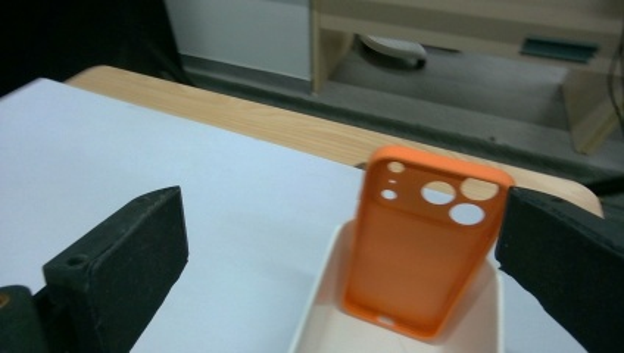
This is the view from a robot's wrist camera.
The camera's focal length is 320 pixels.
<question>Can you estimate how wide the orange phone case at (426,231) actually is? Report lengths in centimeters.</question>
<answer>7.4 cm</answer>
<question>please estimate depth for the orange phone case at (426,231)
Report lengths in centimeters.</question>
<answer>18.5 cm</answer>
